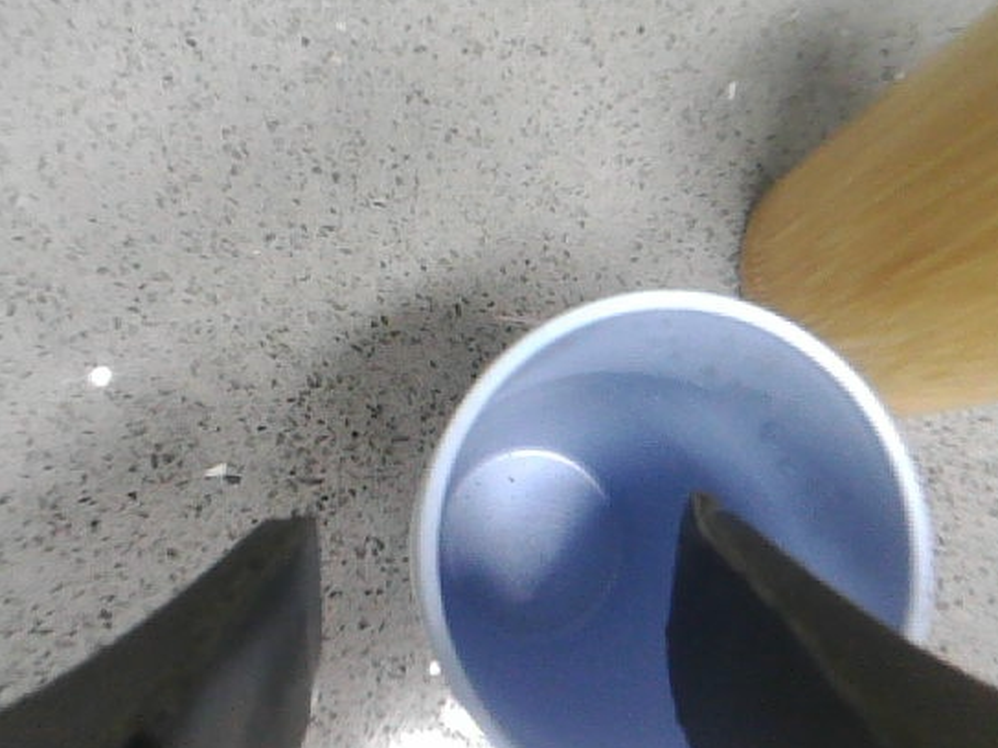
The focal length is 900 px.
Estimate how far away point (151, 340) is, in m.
0.23
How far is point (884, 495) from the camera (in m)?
0.14
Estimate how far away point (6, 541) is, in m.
0.21
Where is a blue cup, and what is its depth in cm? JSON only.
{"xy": [646, 399], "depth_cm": 18.9}
